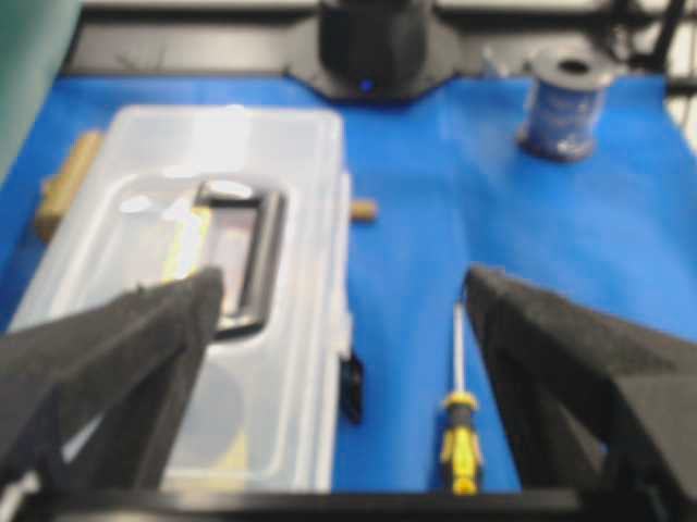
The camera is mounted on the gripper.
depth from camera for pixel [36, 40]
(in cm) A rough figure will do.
68 cm
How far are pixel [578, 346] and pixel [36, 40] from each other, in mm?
705 mm
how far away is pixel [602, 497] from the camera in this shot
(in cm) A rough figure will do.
9 cm
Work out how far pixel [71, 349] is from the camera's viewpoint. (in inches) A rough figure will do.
4 in
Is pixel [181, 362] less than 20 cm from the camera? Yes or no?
Yes
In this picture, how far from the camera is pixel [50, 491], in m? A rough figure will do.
0.09 m
